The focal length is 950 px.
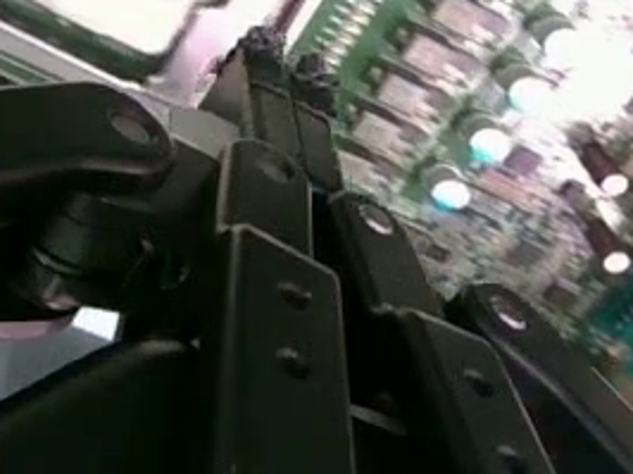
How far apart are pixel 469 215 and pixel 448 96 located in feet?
0.109

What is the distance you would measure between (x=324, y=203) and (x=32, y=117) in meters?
0.042

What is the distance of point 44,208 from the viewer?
0.101 metres

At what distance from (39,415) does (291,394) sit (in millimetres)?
21

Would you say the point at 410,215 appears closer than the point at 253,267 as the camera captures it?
No

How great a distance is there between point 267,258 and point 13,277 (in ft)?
0.102

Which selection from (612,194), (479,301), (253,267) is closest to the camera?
(253,267)

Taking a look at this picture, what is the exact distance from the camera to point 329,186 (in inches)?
5.08

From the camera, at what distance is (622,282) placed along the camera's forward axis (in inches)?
9.62

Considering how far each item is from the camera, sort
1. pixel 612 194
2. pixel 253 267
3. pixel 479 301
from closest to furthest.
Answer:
1. pixel 253 267
2. pixel 479 301
3. pixel 612 194

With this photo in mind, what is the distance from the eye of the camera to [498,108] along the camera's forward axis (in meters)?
0.214

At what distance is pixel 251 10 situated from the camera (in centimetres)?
18.9

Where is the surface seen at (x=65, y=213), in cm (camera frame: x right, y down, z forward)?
(-2.8, -0.3, 10.3)

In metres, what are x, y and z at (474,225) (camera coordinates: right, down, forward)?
(0.037, -0.003, 0.232)

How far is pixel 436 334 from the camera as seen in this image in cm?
10.1

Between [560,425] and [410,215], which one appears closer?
[560,425]

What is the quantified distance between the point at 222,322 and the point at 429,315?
0.035m

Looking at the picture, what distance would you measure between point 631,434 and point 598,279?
0.139m

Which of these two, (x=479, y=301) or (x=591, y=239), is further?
(x=591, y=239)

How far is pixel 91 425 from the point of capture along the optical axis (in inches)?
2.94

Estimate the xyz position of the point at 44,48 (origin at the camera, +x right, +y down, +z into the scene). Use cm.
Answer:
(-5.7, -4.0, 19.2)

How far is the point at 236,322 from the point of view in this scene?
0.084 meters

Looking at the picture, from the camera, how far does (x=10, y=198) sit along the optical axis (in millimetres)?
94
